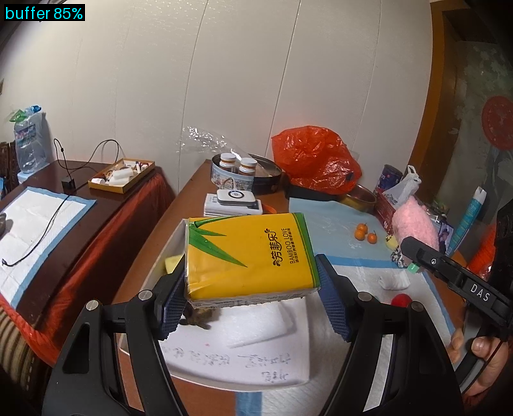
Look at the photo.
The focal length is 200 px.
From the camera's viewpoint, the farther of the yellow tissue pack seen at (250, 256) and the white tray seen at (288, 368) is the white tray.
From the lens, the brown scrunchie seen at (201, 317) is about 26cm away.
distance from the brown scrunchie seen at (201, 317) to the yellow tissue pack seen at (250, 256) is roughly 22cm
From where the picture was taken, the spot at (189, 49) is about 59cm away.
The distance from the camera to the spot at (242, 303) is 10cm.
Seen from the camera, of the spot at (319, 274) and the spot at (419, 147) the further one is the spot at (419, 147).
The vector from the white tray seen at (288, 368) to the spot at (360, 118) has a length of 94cm.
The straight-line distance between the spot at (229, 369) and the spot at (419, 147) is 118cm.
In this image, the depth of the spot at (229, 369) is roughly 20cm.
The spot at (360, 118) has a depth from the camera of 74cm.
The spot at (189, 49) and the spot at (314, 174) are 74cm apart.
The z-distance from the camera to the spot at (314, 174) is 65cm.
